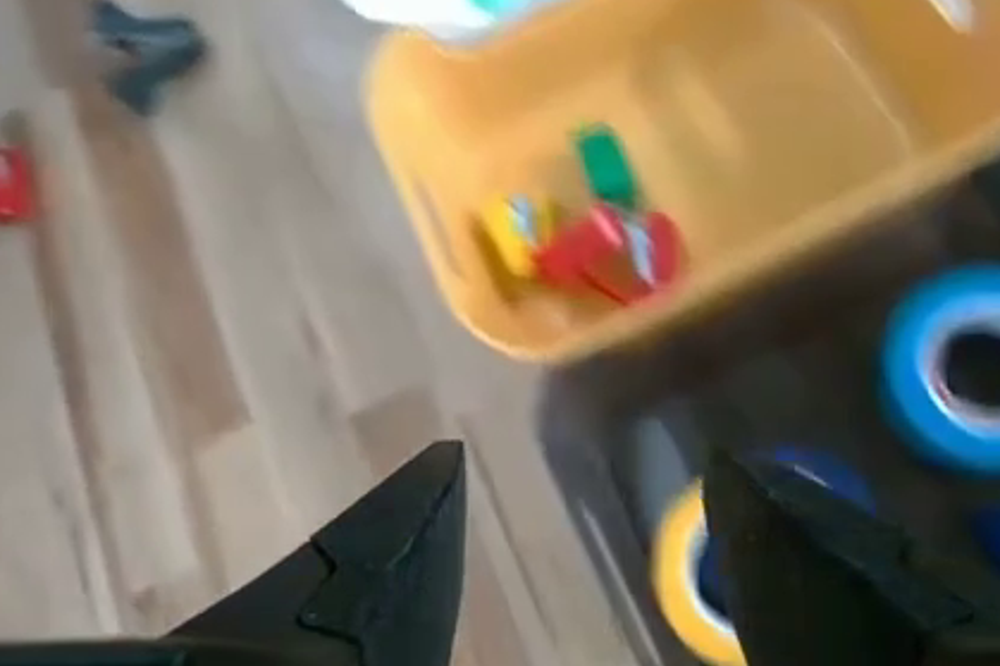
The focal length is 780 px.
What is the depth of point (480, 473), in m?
0.322
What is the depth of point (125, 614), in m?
0.340
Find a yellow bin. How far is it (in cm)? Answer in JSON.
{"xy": [807, 60], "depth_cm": 32.9}
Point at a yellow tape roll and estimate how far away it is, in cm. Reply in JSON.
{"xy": [707, 633], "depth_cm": 23.8}
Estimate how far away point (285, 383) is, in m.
0.351
